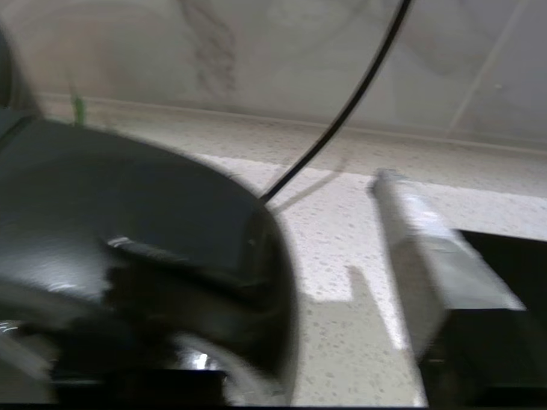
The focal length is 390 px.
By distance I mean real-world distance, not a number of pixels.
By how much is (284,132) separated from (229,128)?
5.1 cm

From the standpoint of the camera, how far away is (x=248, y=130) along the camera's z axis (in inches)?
14.19

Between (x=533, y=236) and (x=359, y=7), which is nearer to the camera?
(x=359, y=7)

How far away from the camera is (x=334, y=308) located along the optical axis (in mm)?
304

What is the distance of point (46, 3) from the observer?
0.277 meters

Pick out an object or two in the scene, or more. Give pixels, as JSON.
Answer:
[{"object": "black loop handle", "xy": [372, 74]}]

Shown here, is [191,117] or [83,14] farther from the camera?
[191,117]

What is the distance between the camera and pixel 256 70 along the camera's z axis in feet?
1.019

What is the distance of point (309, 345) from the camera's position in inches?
11.22

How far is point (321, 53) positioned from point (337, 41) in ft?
0.048

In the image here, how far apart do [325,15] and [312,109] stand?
3.23 inches

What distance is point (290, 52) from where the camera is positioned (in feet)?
0.973

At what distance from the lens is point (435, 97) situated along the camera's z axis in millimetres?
319

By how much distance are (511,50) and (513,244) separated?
0.542 ft

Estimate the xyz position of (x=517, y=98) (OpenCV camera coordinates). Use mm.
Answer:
(192, -84, 316)

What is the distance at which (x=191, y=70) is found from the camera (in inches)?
12.37

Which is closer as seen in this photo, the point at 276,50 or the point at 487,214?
the point at 276,50

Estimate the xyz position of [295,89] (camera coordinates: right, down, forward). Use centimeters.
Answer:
(1.8, -9.5, 32.2)
